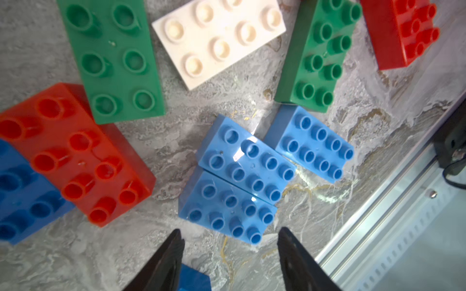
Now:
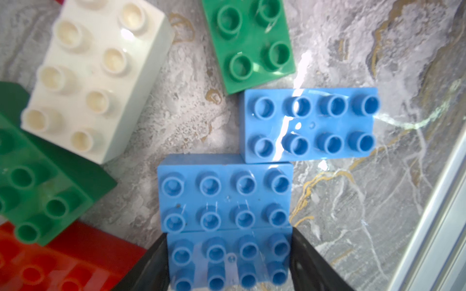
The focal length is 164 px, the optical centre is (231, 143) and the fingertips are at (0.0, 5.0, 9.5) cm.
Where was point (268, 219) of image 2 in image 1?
[268, 194]
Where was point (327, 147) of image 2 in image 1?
[321, 165]
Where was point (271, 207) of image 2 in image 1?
[273, 187]
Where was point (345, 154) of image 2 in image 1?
[324, 176]
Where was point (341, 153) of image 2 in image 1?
[324, 173]
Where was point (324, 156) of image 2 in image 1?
[315, 170]
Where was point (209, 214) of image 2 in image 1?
[239, 169]
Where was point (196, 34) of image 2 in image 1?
[280, 50]
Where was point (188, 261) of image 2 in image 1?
[211, 198]
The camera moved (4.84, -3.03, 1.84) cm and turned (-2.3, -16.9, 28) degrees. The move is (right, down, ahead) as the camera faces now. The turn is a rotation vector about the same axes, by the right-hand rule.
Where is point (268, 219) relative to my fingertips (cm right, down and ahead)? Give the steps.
Same point in image 1: (268, 194)
Lens distortion: small
Without the rotation = (268, 194) rotated by (2.3, 16.9, -28) degrees = (344, 155)
Disparity in x = 344 - 268 = 76 px
Pixels from centre = 344 - 231 = 113 px
Depth = (focal length * move right - pixels from centre * move ahead) / disparity = (164 * 4.84 - 113 * 1.84) / 76 = (793.76 - 207.92) / 76 = 585.84 / 76 = 7.7 cm
Right of the camera: about 1.7 cm
Down from the camera: about 3.4 cm
Offset = (right, down, depth) - fingertips = (1.7, 3.4, 7.7) - (0.0, 5.0, 9.5) = (1.7, -1.6, -1.8) cm
Between the fingers? no
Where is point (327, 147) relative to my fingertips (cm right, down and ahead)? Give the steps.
Same point in image 1: (321, 165)
Lens distortion: small
Without the rotation = (321, 165) rotated by (2.3, 16.9, -28) degrees = (395, 93)
Disparity in x = 395 - 327 = 68 px
Pixels from centre = 395 - 231 = 164 px
Depth = (focal length * move right - pixels from centre * move ahead) / disparity = (164 * 4.84 - 164 * 1.84) / 68 = (793.76 - 301.76) / 68 = 492 / 68 = 7.2 cm
Right of the camera = (x - centre x) * depth / focal length = (327 - 231) * 7.2 / 164 = 4.2 cm
Down from the camera = (y - centre y) * depth / focal length = (147 - 143) * 7.2 / 164 = 0.2 cm
Offset = (right, down, depth) - fingertips = (4.2, 0.2, 7.2) - (0.0, 5.0, 9.5) = (4.2, -4.8, -2.3) cm
Between the fingers? no
